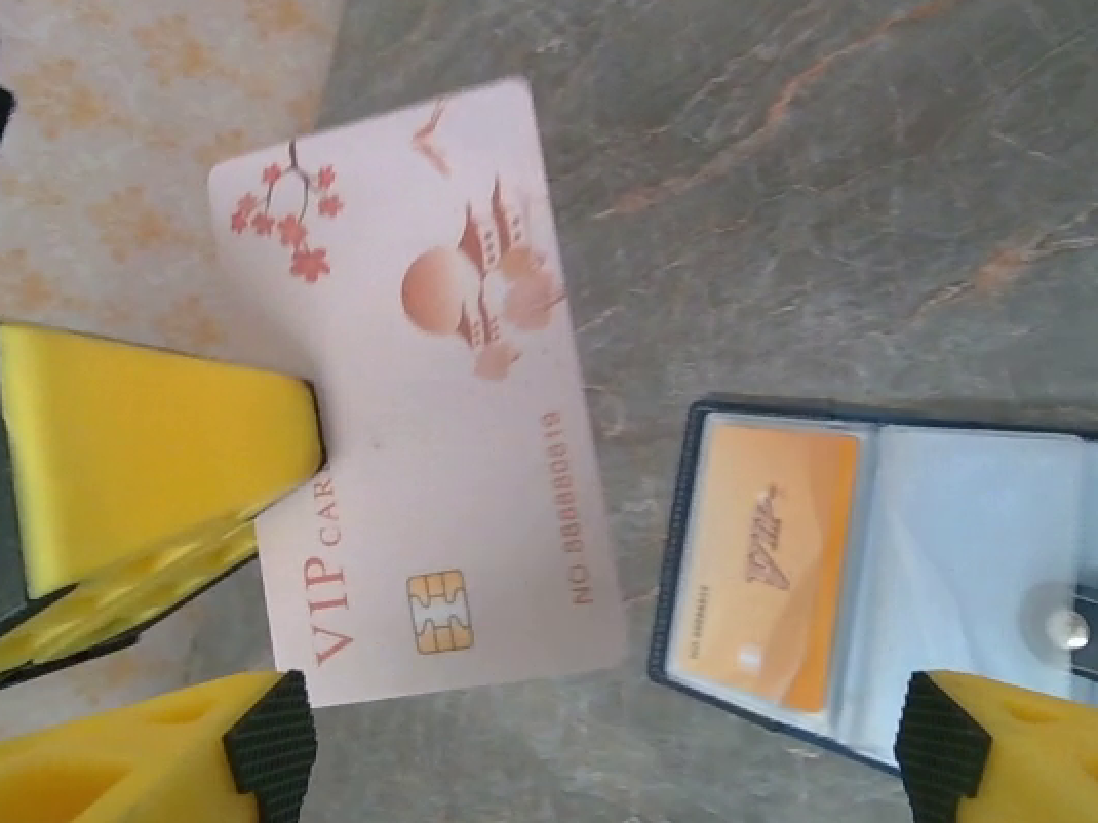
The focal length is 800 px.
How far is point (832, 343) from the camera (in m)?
0.27
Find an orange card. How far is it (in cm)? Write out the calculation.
Position in the image: (772, 489)
Edges: (747, 692), (781, 430)
Size in the image = sqrt((781 - 747)^2 + (692 - 430)^2) = 264 px
Real size ≈ 8.6 cm
Distance from the camera = focal length * real size / size in the image = 800 * 8.6 / 264 = 26.1 cm
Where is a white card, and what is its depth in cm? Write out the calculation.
Position in the image: (444, 561)
Edges: (361, 122), (457, 686)
Size in the image = sqrt((457 - 361)^2 + (686 - 122)^2) = 572 px
Real size ≈ 8.4 cm
Distance from the camera = focal length * real size / size in the image = 800 * 8.4 / 572 = 11.7 cm
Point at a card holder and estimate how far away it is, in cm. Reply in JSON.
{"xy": [1060, 514], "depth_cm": 20.3}
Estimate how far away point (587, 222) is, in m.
0.37
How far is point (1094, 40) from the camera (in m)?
0.23
